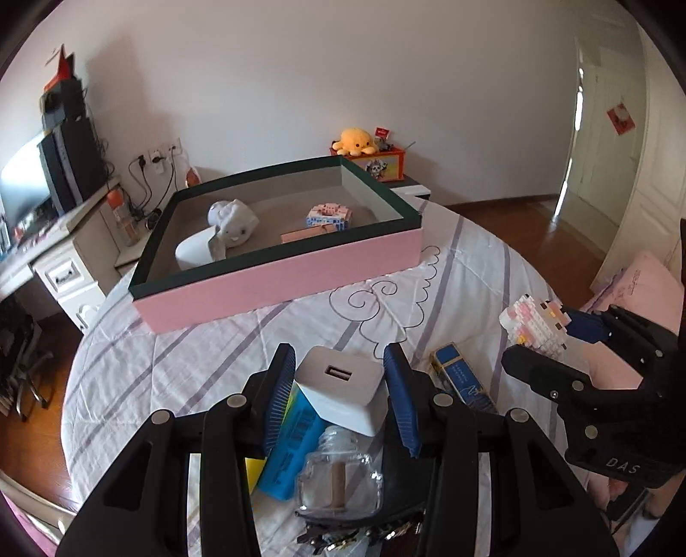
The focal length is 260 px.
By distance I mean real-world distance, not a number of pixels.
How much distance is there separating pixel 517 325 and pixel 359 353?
11.5cm

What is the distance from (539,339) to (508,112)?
2.139 meters

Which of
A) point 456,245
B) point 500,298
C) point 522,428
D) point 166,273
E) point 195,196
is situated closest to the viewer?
point 522,428

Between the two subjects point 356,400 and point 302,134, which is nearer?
point 356,400

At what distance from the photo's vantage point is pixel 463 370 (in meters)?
0.160

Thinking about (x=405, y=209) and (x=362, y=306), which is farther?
(x=405, y=209)

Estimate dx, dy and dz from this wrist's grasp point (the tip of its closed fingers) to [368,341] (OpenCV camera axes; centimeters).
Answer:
(2.5, 1.1, 7.1)

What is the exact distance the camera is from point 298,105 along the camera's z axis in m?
1.041

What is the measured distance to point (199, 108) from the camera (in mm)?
883

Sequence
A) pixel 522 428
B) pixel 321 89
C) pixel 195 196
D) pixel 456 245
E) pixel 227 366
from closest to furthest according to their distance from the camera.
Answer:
pixel 522 428
pixel 227 366
pixel 456 245
pixel 195 196
pixel 321 89

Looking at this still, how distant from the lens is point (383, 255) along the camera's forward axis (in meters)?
0.242

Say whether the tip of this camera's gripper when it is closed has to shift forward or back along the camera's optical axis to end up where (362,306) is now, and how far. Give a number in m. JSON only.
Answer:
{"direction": "forward", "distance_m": 0.099}

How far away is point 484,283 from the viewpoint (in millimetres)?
237

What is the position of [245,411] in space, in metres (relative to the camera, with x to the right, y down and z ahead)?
(-0.029, 0.041, 0.072)

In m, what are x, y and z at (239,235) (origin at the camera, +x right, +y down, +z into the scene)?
(-0.117, -0.055, 0.297)

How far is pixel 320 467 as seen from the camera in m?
0.124

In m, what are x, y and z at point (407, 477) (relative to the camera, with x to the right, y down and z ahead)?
(0.040, 0.111, 0.116)

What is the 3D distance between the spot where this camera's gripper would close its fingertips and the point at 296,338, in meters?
0.085

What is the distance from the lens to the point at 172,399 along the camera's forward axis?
0.162 m

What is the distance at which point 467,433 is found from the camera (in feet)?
0.193

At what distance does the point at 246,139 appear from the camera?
1.070m

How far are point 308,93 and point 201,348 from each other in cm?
125.3

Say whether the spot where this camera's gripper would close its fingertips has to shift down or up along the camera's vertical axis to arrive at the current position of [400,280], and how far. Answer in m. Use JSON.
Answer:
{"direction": "up", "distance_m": 0.037}

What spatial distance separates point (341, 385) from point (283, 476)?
0.077 m

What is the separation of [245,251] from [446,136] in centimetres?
159.4

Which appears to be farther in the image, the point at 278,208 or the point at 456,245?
the point at 278,208

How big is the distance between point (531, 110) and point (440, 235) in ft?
7.393
